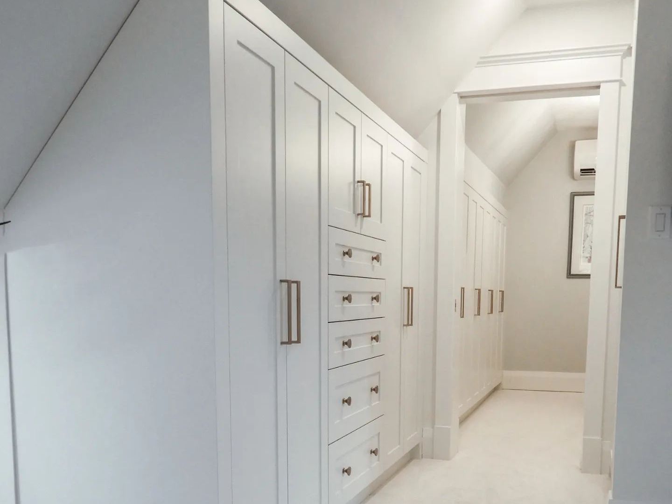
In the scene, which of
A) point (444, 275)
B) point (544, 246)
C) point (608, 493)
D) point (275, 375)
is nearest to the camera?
point (275, 375)

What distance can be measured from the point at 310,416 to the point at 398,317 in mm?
1078

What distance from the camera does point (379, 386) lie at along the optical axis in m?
2.65

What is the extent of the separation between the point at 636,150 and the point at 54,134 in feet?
6.65

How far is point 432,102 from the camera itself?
3.27 m

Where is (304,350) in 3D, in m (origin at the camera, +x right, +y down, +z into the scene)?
(-0.11, 0.34, 1.92)

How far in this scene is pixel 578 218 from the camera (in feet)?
19.6

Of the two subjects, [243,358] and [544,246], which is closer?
[243,358]

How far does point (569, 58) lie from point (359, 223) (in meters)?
1.83

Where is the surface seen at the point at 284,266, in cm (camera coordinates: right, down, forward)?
(-16, 5, 178)

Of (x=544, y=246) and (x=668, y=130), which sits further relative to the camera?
(x=544, y=246)

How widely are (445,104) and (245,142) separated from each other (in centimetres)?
213

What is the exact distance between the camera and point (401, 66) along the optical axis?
2.74 metres

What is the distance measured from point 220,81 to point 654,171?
1.66 m

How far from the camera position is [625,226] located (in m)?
2.13

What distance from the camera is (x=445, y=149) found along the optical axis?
338 centimetres

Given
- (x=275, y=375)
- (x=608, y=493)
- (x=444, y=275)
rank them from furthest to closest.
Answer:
(x=444, y=275)
(x=608, y=493)
(x=275, y=375)

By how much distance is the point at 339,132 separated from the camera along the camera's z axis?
2197 millimetres

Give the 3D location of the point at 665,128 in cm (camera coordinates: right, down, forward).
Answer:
(126, -47, 212)

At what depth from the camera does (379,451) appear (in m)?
2.65

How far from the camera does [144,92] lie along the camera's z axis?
57.4 inches

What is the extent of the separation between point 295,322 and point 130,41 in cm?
97
